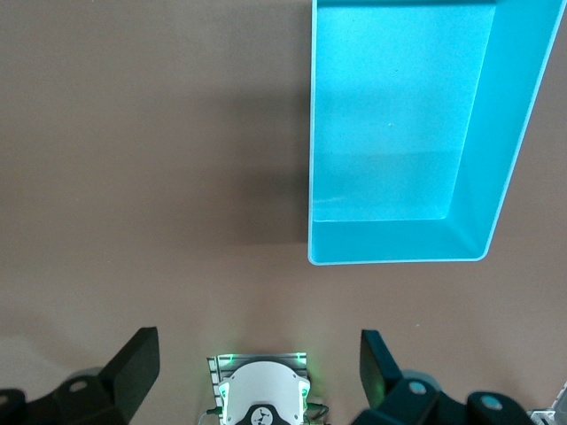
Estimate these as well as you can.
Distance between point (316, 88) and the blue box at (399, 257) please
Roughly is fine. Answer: 25 cm
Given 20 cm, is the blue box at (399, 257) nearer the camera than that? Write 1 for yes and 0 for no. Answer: 0
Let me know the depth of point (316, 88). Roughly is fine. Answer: 45 cm
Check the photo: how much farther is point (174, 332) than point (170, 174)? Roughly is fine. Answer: 14 cm
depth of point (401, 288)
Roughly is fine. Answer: 60 cm
